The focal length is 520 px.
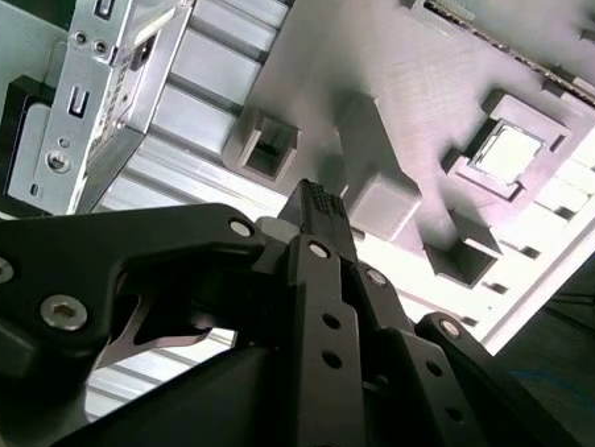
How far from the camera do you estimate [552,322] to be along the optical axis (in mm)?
1510

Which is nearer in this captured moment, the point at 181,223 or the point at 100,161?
the point at 181,223

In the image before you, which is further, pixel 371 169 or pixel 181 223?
pixel 371 169

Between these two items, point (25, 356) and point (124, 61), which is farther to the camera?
point (124, 61)

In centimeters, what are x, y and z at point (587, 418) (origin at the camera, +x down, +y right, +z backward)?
(64.5, 95.8, -172.0)

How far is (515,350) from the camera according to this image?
156.8cm

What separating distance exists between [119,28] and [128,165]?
223mm

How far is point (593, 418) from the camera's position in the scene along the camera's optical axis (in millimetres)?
1720

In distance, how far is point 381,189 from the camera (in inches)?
9.19

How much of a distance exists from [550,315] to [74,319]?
5.362 ft

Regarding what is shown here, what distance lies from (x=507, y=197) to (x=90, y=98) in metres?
0.299

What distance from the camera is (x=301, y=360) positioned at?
0.265ft

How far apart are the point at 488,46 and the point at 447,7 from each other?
0.162ft

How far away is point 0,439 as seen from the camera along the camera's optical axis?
0.064 meters

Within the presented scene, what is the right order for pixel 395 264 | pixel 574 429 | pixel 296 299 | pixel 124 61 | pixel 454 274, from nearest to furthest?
pixel 296 299 < pixel 124 61 < pixel 454 274 < pixel 395 264 < pixel 574 429

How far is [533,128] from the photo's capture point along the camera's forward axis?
0.357 meters

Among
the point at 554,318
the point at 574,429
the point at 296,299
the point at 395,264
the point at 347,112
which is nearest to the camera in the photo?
the point at 296,299

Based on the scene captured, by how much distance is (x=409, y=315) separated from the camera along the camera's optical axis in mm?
456

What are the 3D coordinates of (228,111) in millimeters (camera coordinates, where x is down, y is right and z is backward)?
(-78, -48, -367)

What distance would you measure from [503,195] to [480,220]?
0.029 m

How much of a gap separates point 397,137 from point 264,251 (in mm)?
265

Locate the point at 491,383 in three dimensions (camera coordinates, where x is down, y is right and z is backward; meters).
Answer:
(0.033, 0.041, -0.109)

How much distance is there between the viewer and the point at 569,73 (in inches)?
13.52
